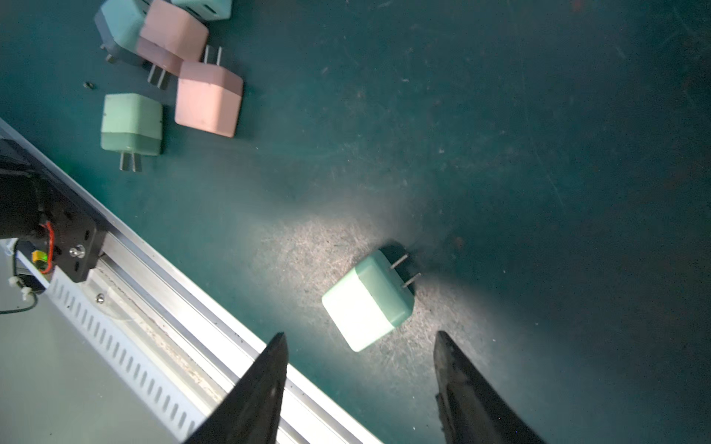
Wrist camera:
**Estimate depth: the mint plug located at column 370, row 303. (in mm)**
approx. 152 mm

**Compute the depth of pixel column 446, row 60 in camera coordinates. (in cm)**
approx. 16.4 cm

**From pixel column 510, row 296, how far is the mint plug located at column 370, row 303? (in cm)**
approx. 8.7 cm

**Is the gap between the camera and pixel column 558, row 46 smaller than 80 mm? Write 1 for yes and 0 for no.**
0

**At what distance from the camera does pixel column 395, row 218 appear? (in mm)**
approx. 174 mm

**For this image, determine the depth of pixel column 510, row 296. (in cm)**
approx. 15.5 cm

